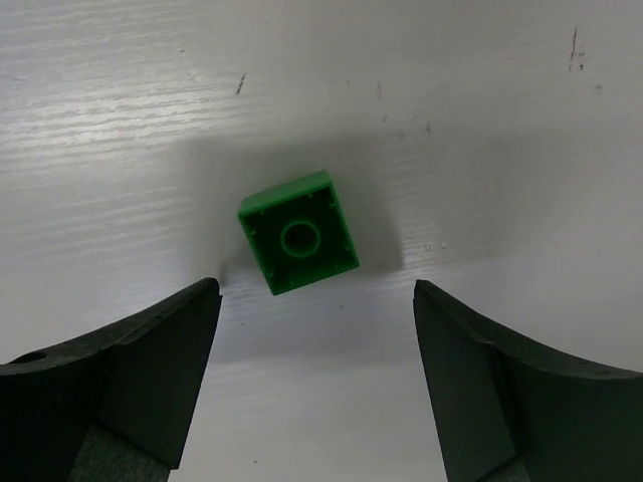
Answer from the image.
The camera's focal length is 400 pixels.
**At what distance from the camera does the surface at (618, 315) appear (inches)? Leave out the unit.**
7.1

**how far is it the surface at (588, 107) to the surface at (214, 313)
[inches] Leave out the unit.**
6.2

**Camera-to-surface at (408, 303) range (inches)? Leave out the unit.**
6.6

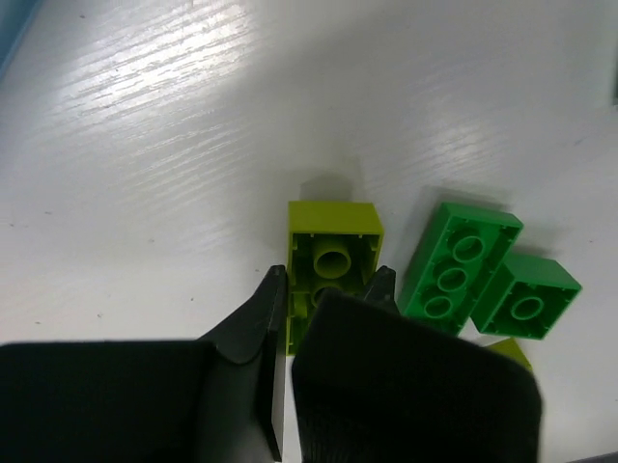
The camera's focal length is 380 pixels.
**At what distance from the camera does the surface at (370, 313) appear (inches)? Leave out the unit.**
1.8

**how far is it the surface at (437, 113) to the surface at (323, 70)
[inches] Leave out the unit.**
1.7

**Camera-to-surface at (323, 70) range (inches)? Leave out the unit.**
4.8

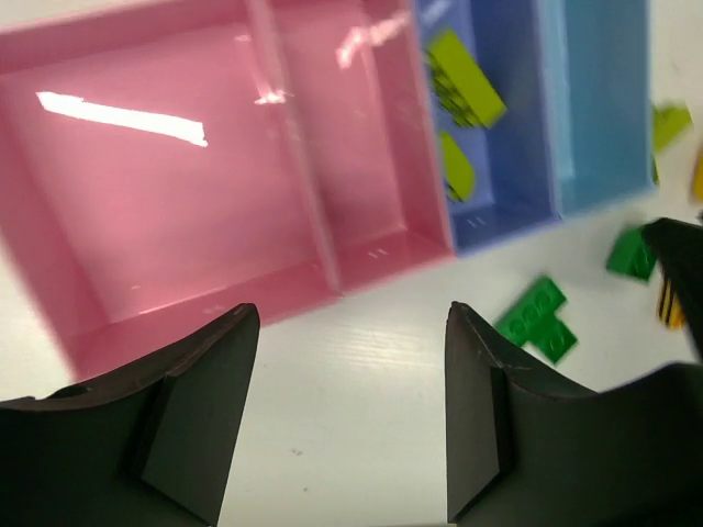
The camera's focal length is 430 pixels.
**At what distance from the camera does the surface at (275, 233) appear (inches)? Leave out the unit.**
11.8

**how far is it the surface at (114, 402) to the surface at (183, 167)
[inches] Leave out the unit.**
9.0

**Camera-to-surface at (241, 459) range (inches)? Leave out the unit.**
13.6

